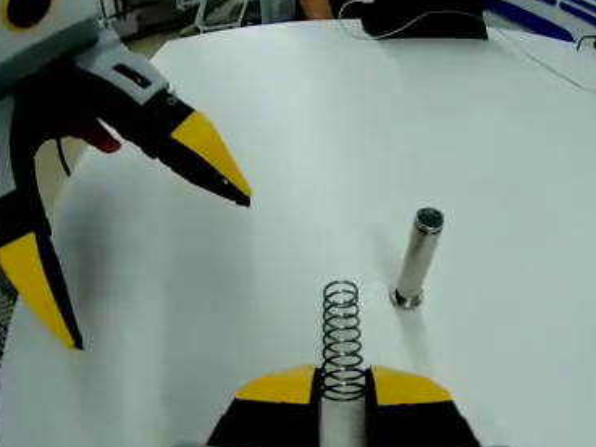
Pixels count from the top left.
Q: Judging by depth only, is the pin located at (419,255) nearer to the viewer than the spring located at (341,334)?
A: Yep
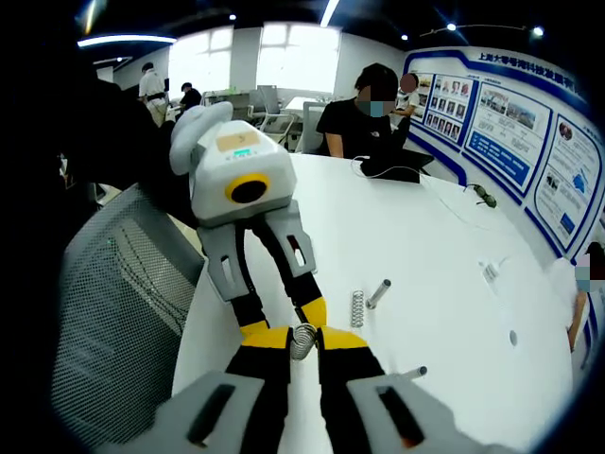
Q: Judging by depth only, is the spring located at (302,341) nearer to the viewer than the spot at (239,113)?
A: Yep
